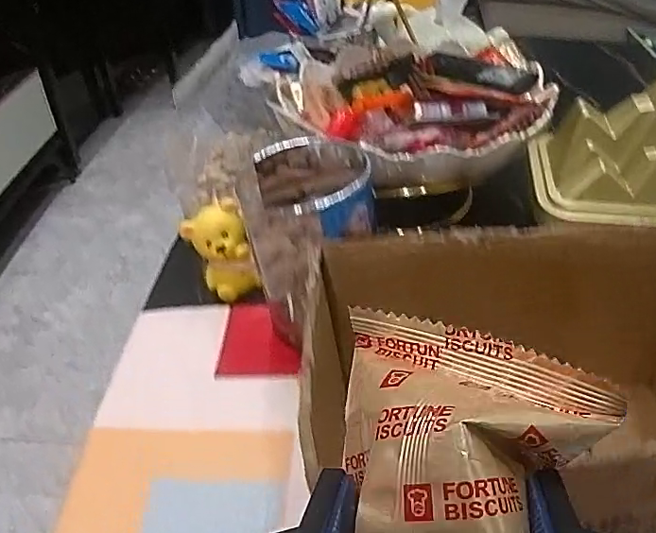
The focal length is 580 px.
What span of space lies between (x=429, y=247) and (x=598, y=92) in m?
0.657

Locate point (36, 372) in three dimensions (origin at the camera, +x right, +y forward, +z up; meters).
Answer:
(-0.623, 1.104, -0.200)

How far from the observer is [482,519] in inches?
3.63

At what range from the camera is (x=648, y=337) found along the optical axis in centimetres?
34.1

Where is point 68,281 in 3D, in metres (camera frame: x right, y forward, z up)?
(-0.639, 1.328, -0.019)

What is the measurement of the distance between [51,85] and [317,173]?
58.16 inches

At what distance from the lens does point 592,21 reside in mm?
1653

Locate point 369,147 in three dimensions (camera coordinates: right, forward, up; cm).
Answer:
(3.2, 47.2, 9.8)

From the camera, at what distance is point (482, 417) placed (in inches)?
3.95

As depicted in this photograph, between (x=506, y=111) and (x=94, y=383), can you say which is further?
(x=94, y=383)

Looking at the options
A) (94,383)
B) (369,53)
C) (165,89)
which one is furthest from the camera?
(165,89)

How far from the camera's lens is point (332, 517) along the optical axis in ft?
0.309

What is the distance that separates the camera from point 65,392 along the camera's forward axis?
3.435 feet

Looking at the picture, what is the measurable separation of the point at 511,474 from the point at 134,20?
6.831ft

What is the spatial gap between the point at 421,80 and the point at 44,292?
111.0cm

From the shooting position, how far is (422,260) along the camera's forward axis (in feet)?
1.029

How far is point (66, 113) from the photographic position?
173.7 centimetres

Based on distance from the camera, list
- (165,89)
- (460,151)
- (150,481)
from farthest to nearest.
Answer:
(165,89), (460,151), (150,481)

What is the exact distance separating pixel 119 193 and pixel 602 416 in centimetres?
167.4

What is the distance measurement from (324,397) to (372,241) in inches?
3.51

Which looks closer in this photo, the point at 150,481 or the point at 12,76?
the point at 150,481

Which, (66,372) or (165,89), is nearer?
(66,372)

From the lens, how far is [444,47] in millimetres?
661
